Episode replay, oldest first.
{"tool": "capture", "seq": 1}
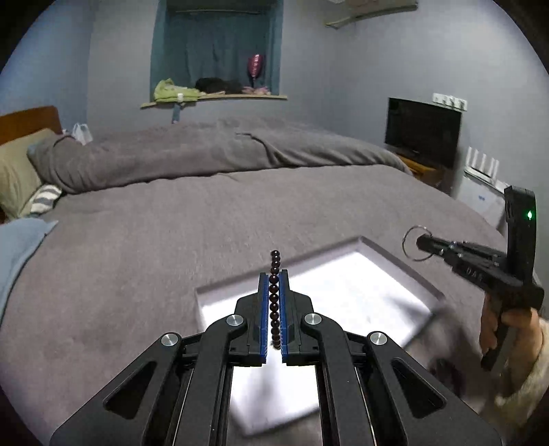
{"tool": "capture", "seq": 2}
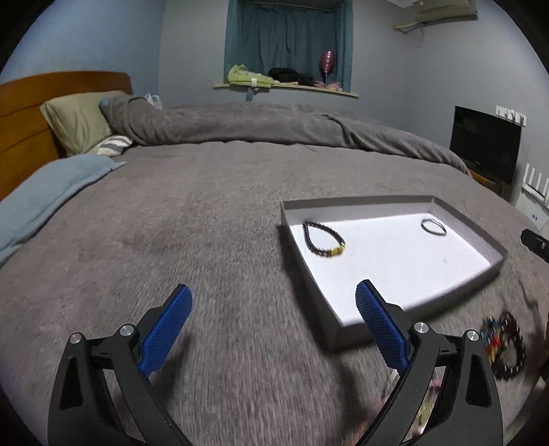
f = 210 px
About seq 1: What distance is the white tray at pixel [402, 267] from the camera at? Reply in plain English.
The white tray at pixel [402, 267] has a depth from the camera of 285 mm.
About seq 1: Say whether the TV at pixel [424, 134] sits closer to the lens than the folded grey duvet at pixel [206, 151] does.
No
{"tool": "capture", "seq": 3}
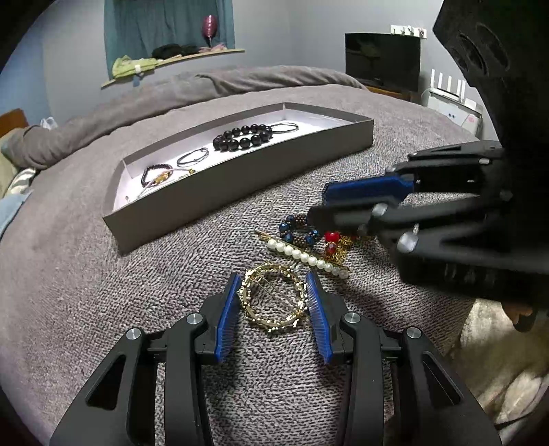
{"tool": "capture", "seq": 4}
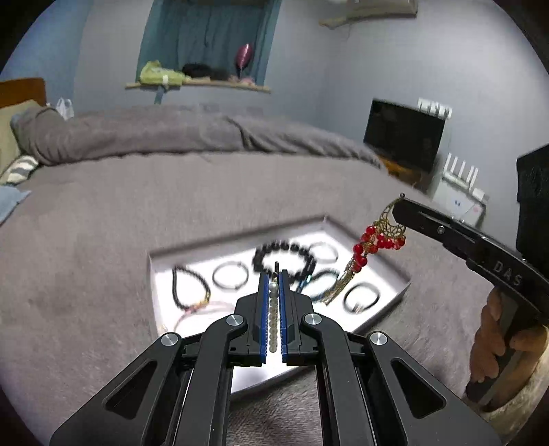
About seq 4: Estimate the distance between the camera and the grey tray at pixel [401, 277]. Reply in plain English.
The grey tray at pixel [401, 277] has a depth from the camera of 249 mm.
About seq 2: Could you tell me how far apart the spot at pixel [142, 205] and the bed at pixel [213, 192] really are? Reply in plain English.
The 3D distance between the spot at pixel [142, 205] and the bed at pixel [213, 192] comes to 136 mm.
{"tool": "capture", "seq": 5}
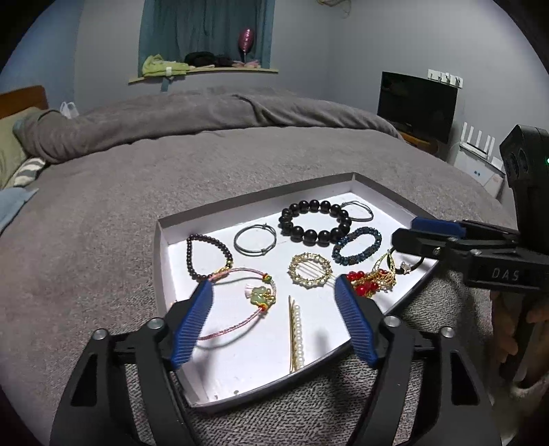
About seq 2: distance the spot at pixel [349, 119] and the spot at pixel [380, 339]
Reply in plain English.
The actual distance between the spot at pixel [349, 119] and the spot at pixel [380, 339] is close to 926 mm.
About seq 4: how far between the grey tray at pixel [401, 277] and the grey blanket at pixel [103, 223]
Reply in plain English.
Straight-line distance, the grey tray at pixel [401, 277] to the grey blanket at pixel [103, 223]: 501 mm.
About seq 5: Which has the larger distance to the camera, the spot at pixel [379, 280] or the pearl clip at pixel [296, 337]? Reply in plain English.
Of the two, the spot at pixel [379, 280] and the pearl clip at pixel [296, 337], the farther is the spot at pixel [379, 280].
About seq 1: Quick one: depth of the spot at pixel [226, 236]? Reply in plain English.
The spot at pixel [226, 236] lies at roughly 416 mm from the camera.
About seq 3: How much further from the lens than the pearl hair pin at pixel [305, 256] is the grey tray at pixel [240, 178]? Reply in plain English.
The grey tray at pixel [240, 178] is more remote from the camera than the pearl hair pin at pixel [305, 256] by 29 mm.
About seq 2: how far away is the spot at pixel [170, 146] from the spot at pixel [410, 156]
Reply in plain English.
Straight-line distance, the spot at pixel [410, 156] to the spot at pixel [170, 146]: 1022 mm.
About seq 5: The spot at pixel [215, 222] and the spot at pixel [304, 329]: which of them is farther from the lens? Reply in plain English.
For the spot at pixel [215, 222] versus the spot at pixel [304, 329], the deeper object is the spot at pixel [215, 222].
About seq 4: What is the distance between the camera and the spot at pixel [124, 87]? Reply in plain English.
Looking through the camera, the spot at pixel [124, 87] is about 1368 mm away.
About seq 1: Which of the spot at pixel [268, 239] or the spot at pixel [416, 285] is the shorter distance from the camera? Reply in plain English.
From the camera's viewpoint, the closer of the spot at pixel [268, 239] and the spot at pixel [416, 285] is the spot at pixel [416, 285].
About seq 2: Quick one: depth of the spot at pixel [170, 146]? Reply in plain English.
The z-distance from the camera to the spot at pixel [170, 146] is 727 mm.
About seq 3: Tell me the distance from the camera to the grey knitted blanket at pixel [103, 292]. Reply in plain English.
The distance between the lens and the grey knitted blanket at pixel [103, 292] is 101 mm.
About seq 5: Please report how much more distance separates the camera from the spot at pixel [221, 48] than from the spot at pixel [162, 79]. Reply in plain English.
The camera's distance to the spot at pixel [221, 48] is greater than its distance to the spot at pixel [162, 79] by 444 mm.
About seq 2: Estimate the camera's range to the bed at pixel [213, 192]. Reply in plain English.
By my estimate, the bed at pixel [213, 192] is 369 mm from the camera.
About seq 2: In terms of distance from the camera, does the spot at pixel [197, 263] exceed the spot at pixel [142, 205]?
No
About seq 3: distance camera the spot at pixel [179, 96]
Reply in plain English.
The spot at pixel [179, 96] appears at a camera distance of 649 mm.
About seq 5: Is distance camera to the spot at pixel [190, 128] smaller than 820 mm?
Yes
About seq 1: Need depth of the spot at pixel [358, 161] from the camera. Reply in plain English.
From the lens, the spot at pixel [358, 161] is about 895 mm away.
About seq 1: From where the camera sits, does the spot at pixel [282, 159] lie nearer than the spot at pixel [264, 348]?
No
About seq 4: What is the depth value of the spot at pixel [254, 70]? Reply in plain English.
Along the camera's viewing axis, the spot at pixel [254, 70] is 2046 mm out.
